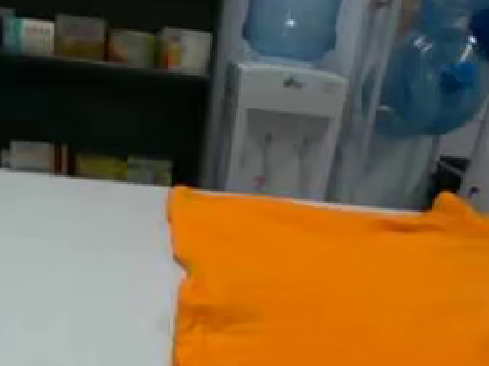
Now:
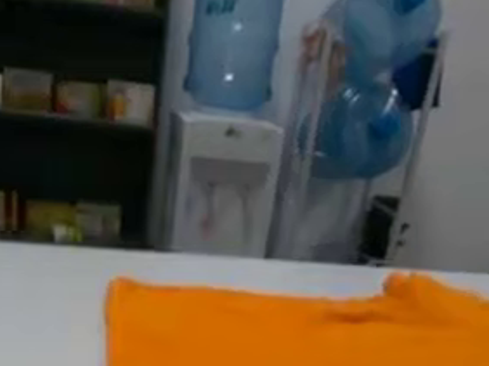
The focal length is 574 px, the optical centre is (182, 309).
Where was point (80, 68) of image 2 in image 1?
[136, 15]
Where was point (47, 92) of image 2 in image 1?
[100, 40]
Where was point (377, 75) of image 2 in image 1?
[453, 21]
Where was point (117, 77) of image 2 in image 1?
[172, 24]
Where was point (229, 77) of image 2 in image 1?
[291, 24]
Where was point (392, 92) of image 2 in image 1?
[470, 40]
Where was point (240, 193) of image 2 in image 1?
[297, 148]
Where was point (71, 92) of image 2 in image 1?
[125, 41]
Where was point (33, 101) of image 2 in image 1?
[86, 49]
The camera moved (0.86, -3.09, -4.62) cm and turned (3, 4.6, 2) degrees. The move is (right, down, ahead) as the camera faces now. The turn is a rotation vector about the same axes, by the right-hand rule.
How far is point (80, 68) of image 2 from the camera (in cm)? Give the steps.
In image 1: (136, 15)
Lens distortion: small
Corrected for the turn = (136, 15) rotated by (-3, -4.6, -2) degrees = (81, 52)
Shift in y = 52 − 68 = -16 px
Pixels from centre = 52 − 309 = -257 px
Depth = (focal length × move down − pixels from centre × move ahead) ÷ shift = (574 × (-3.09) − (-257) × (-4.62)) ÷ (-16) = (-1773.66 − 1187.34) ÷ (-16) = -2961 ÷ (-16) = 185.1 cm
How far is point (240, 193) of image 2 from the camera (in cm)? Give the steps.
In image 1: (297, 148)
Lens distortion: small
Corrected for the turn = (297, 148) rotated by (-3, -4.6, -2) degrees = (244, 179)
Shift in y = 179 − 193 = -14 px
Pixels from centre = 179 − 309 = -130 px
Depth = (focal length × move down − pixels from centre × move ahead) ÷ shift = (574 × (-3.09) − (-130) × (-4.62)) ÷ (-14) = (-1773.66 − 600.6) ÷ (-14) = -2374.26 ÷ (-14) = 169.6 cm
